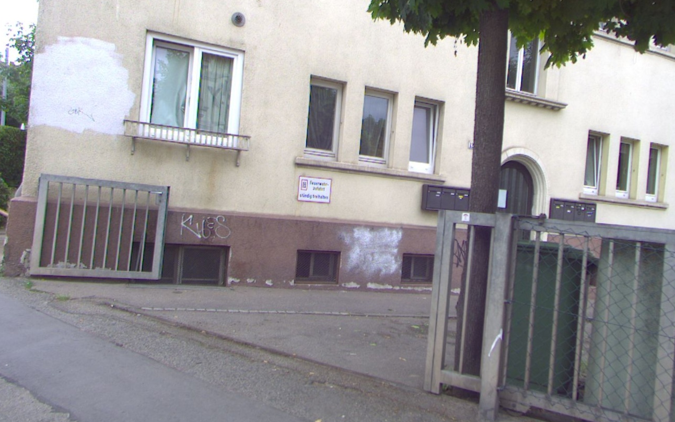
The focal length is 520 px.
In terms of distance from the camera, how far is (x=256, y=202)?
7.11 metres

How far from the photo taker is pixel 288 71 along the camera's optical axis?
23.5 ft

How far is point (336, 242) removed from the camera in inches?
293

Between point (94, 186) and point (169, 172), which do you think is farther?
point (169, 172)

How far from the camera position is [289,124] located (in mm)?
7211

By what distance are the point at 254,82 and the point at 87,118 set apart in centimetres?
206

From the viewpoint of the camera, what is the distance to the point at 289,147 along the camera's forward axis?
7.24m

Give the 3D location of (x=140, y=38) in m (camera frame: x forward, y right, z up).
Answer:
(6.46, -2.40, 2.04)

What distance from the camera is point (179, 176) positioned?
674 centimetres

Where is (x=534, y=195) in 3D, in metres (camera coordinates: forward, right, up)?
(8.97, 3.51, 0.27)

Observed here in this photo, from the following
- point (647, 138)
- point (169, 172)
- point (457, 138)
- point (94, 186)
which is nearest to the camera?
point (94, 186)

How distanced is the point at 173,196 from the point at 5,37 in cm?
1160

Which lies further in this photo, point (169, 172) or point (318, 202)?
point (318, 202)

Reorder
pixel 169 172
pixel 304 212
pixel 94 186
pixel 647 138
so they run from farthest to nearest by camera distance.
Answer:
1. pixel 647 138
2. pixel 304 212
3. pixel 169 172
4. pixel 94 186

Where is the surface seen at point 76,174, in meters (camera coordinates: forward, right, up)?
(6.29, -3.07, 0.42)

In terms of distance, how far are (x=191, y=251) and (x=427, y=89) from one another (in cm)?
418

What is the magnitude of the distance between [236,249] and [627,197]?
7743 mm

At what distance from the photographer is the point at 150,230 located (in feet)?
21.4

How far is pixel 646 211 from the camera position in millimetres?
9974

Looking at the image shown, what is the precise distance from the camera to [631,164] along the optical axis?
9.96 meters

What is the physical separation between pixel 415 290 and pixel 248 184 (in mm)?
2993

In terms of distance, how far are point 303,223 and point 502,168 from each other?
162 inches

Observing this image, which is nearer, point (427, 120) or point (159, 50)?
point (159, 50)
